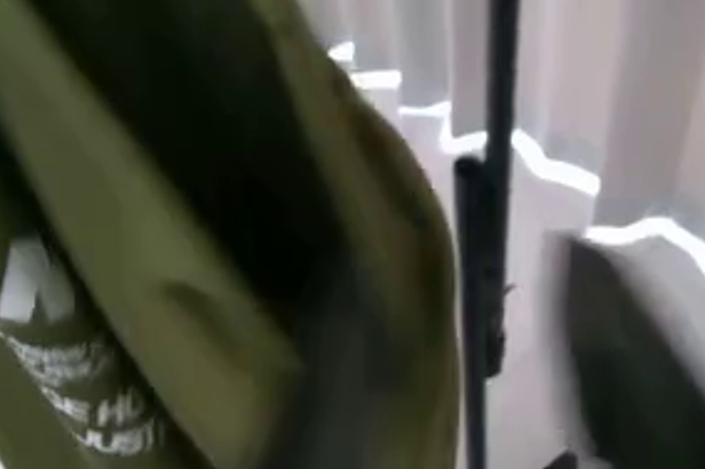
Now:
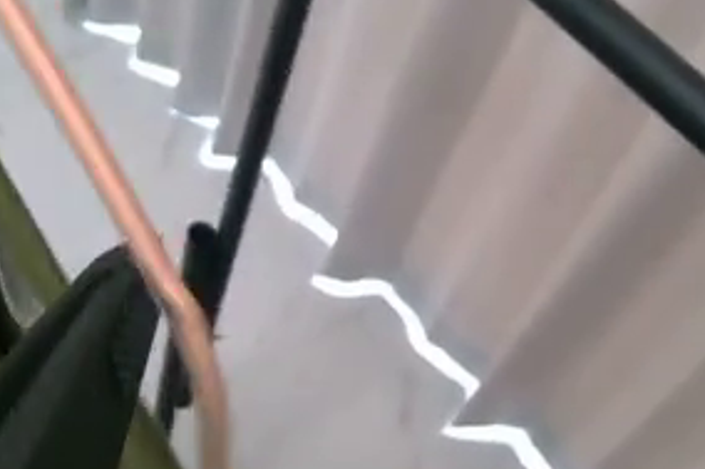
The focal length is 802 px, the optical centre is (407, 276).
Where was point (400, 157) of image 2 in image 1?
[649, 74]
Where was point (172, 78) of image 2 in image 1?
[394, 78]
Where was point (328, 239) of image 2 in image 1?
[591, 188]
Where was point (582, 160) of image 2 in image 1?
out of view
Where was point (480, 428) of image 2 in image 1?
out of view
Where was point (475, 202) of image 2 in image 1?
out of view
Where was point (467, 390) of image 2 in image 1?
out of view
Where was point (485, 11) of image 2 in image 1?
out of view
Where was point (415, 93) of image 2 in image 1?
out of view
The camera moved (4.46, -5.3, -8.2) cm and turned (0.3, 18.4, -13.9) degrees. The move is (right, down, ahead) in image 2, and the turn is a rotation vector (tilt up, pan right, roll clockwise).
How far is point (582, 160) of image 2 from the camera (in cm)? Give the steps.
Match in image 1: out of view, so can't triangulate
Depth ≈ 119.6 cm
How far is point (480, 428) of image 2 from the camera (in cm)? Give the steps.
Match in image 1: out of view, so can't triangulate
Depth ≈ 151.8 cm
